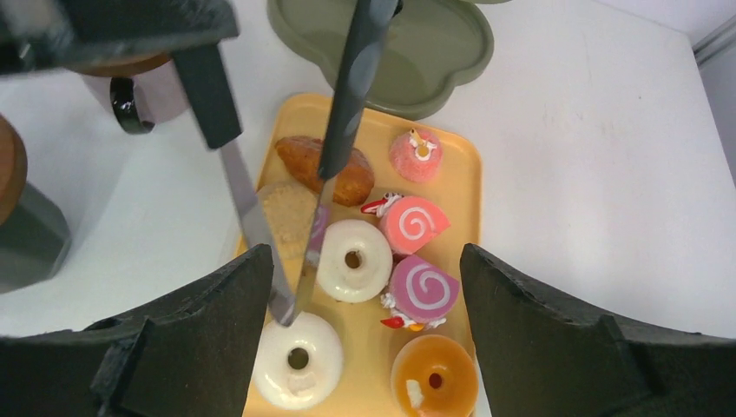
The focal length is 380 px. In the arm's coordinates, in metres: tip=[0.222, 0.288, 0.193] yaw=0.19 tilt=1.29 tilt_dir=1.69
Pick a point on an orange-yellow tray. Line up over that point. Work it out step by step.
Orange-yellow tray: at (361, 397)
Where the gripper would land: (312, 309)
Offset right in the picture ≈ 0.042 m
Offset up in the picture ≈ -0.068 m
Picture right, in the arm's axes = (cos(yaw), sin(yaw)) = (cos(0.19), sin(0.19)) = (0.982, 0.189)
Picture up, in the arm's axes = (-sin(yaw), cos(yaw)) = (-0.189, 0.982)
Move = offset right · picture right + offset up · picture up = 0.042 · (0.982, 0.189) + (-0.068) · (-0.189, 0.982) = (0.054, -0.059) m
Goal = tip + move = (0.222, 0.288) + (0.054, -0.059) = (0.276, 0.229) m
Length of the move = √(0.054² + (-0.059)²) = 0.080 m
Lined up already (within 0.02 m)? 0.080 ≥ 0.02, so no
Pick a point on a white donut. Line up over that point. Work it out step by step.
White donut: at (351, 284)
Where the gripper would land: (312, 309)
Offset right in the picture ≈ 0.027 m
Offset up in the picture ≈ 0.016 m
Picture right, in the arm's axes = (cos(yaw), sin(yaw)) = (cos(0.19), sin(0.19)) = (0.982, 0.189)
Picture up, in the arm's axes = (-sin(yaw), cos(yaw)) = (-0.189, 0.982)
Move = offset right · picture right + offset up · picture up = 0.027 · (0.982, 0.189) + 0.016 · (-0.189, 0.982) = (0.023, 0.021) m
Goal = tip + move = (0.222, 0.288) + (0.023, 0.021) = (0.245, 0.309) m
Length of the move = √(0.023² + 0.021²) = 0.031 m
Lined up already (within 0.02 m)? 0.031 ≥ 0.02, so no
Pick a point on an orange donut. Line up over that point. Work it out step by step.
Orange donut: at (433, 371)
Where the gripper would land: (312, 309)
Offset right in the picture ≈ 0.094 m
Offset up in the picture ≈ -0.049 m
Picture right, in the arm's axes = (cos(yaw), sin(yaw)) = (cos(0.19), sin(0.19)) = (0.982, 0.189)
Picture up, in the arm's axes = (-sin(yaw), cos(yaw)) = (-0.189, 0.982)
Move = offset right · picture right + offset up · picture up = 0.094 · (0.982, 0.189) + (-0.049) · (-0.189, 0.982) = (0.102, -0.030) m
Goal = tip + move = (0.222, 0.288) + (0.102, -0.030) = (0.324, 0.258) m
Length of the move = √(0.102² + (-0.030)²) = 0.106 m
Lined up already (within 0.02 m)? 0.106 ≥ 0.02, so no
